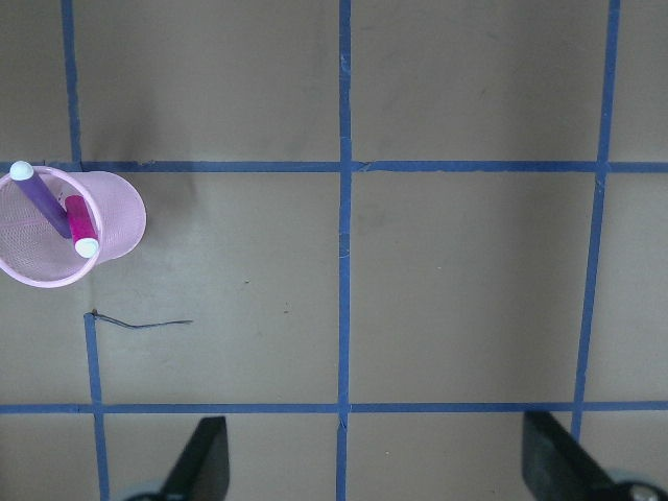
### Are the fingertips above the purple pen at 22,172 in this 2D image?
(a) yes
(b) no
(b)

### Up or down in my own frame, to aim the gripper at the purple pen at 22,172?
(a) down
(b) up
(b)

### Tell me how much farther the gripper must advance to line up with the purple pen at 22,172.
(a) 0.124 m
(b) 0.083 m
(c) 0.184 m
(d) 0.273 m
(c)

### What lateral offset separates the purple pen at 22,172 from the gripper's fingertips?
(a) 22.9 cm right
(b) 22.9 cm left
(b)

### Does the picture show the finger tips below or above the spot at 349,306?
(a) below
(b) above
(a)

